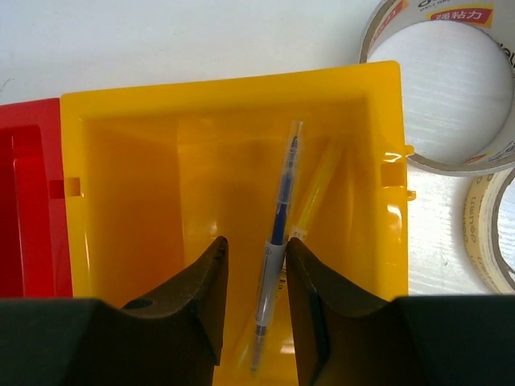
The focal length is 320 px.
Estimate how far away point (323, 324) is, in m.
0.07
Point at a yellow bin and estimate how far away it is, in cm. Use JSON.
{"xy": [172, 165], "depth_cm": 17.7}
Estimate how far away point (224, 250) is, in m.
0.13
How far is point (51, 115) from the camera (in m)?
0.12
